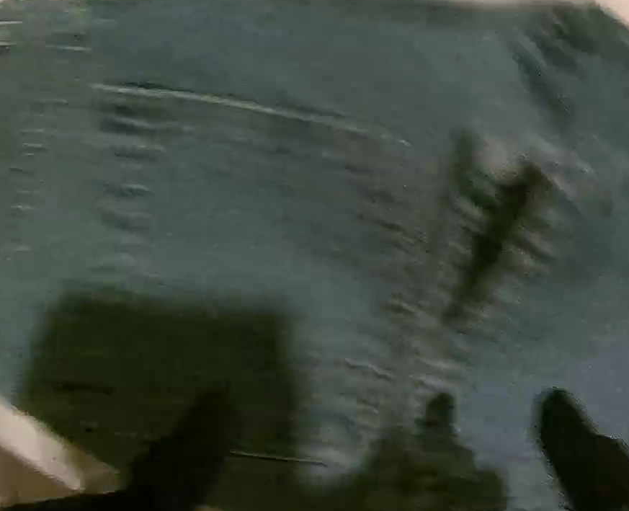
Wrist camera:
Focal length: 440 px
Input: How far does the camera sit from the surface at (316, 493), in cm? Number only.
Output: 14.5
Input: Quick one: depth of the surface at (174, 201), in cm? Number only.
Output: 14.9
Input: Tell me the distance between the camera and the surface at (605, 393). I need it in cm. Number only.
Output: 12.9
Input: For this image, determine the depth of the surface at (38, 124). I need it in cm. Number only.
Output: 16.1
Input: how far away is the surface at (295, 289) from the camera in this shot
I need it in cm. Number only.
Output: 14.4
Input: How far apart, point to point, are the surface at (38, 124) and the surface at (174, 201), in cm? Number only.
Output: 8.4
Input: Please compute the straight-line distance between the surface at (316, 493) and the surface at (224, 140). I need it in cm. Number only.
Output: 13.0
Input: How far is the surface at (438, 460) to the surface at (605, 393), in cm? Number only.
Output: 6.7
